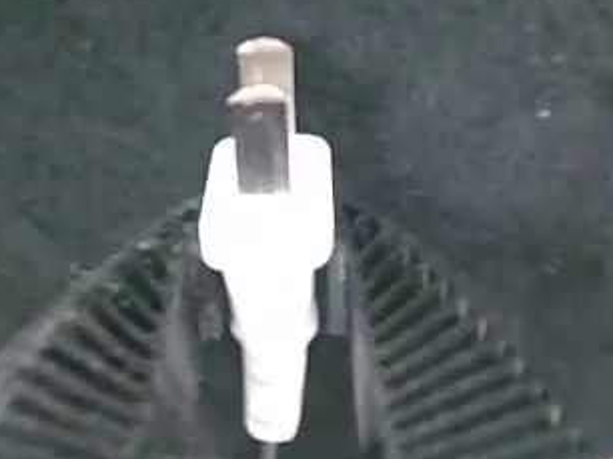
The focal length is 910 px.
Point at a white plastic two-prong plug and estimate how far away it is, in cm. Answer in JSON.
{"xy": [269, 187], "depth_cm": 10.6}
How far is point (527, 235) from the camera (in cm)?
12.4
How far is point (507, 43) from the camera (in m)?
0.12
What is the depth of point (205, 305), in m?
0.11
